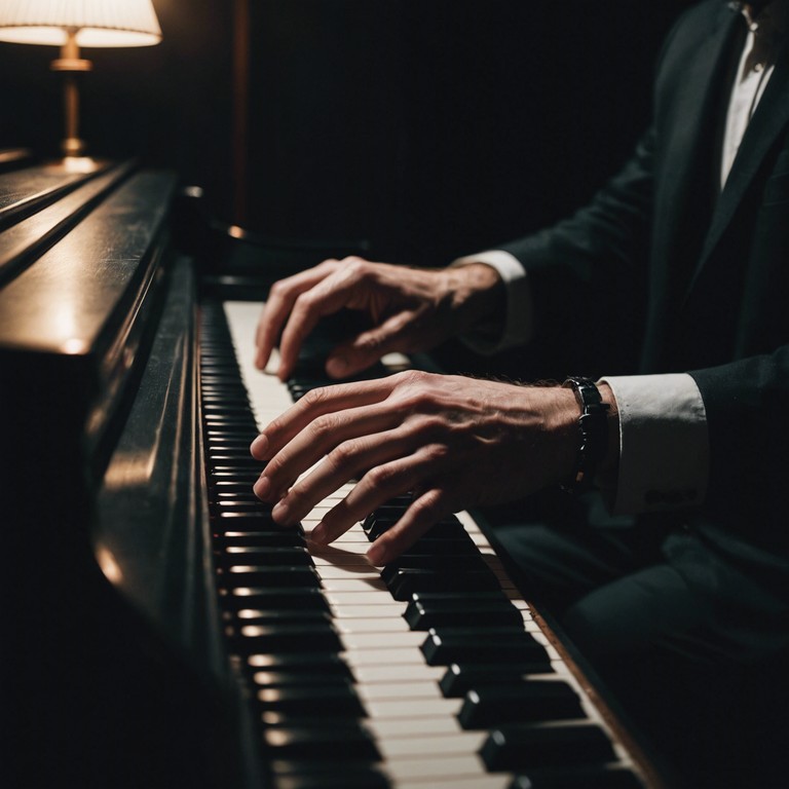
1. Depth of the white shirt cuff seen at (660, 443) from the viewer? Measure in centimeters. Number only.
74.6
2. distance camera the suit lapel seen at (691, 146)
Measure in centimeters. Number only.
97.0
3. Determine whether the black wristwatch seen at (588, 433) is located at a distance greater than 200 cm from the camera. True or false?
False
4. Tell me how far into the scene point (230, 489) sits, measured from the camera. Measure in centimeters. Number only.
68.1
5. How much distance separates the camera from point (252, 676)? Measure in centimeters. Number only.
54.7
6. Farther one, point (174, 576) or point (485, 485)?
point (485, 485)
7. Estimate how far the suit lapel seen at (691, 146) lies from the black wristwatch seen at (588, 433) in the physical scene. Measure in centimeters. Number only.
35.2
